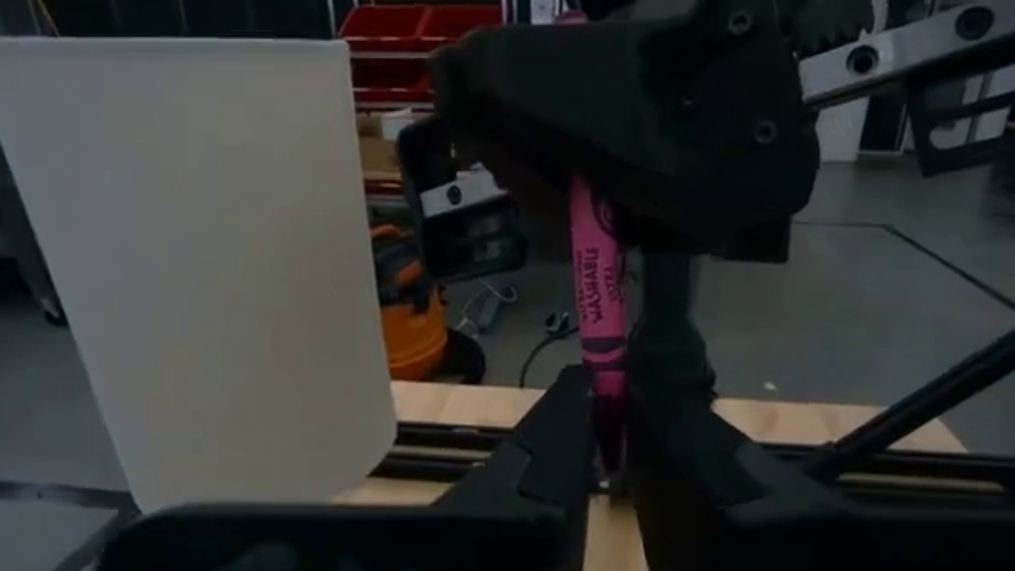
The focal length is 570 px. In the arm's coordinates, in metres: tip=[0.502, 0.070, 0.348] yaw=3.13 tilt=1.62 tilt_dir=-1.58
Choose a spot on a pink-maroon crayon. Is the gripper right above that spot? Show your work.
Pink-maroon crayon: pixel (598, 291)
Where the gripper would land: (611, 395)
Error right in the image ≈ -0.002 m
Error up in the image ≈ 0.001 m
Image right, in the arm's axes = (cos(yaw), sin(yaw)) = (cos(3.13), sin(3.13)) = (-1.000, 0.012)
Image up, in the arm's axes = (-sin(yaw), cos(yaw)) = (-0.012, -1.000)
Move = error right × image right + error up × image up = -0.002 × (-1.000, 0.012) + 0.001 × (-0.012, -1.000) = (0.002, -0.001) m
Target = tip + move = (0.502, 0.070) + (0.002, -0.001) = (0.504, 0.069) m
Distance to move = √(0.002² + (-0.001)²) = 0.002 m
Lined up (within 0.02 m)? 0.002 < 0.02, so yes
